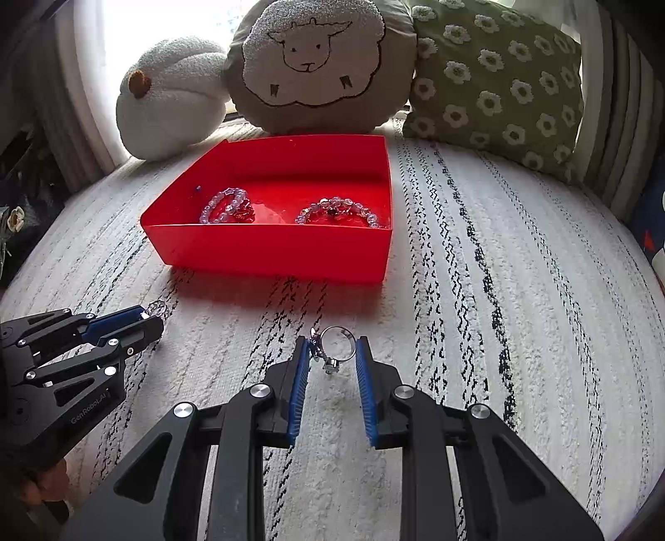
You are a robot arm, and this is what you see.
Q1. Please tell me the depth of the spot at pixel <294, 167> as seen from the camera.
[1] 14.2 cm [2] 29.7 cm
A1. 2

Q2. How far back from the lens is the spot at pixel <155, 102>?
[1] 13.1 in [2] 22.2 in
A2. 1

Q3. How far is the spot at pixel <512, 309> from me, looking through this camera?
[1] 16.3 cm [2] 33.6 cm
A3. 1

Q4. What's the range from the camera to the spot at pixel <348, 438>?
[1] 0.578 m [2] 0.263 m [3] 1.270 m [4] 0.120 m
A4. 4

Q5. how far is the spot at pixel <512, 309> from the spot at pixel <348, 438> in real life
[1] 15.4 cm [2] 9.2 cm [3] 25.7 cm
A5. 1

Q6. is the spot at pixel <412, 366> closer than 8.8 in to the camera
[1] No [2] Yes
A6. 2

